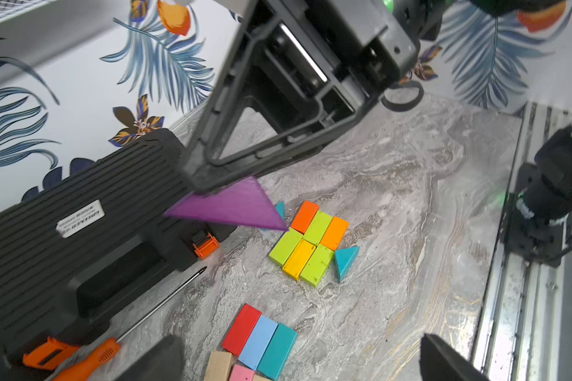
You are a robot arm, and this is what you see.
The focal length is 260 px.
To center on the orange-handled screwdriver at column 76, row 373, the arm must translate left.
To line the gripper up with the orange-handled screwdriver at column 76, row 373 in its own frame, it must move 25.0 cm down.
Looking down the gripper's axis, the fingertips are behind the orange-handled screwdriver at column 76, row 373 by 14.5 cm.
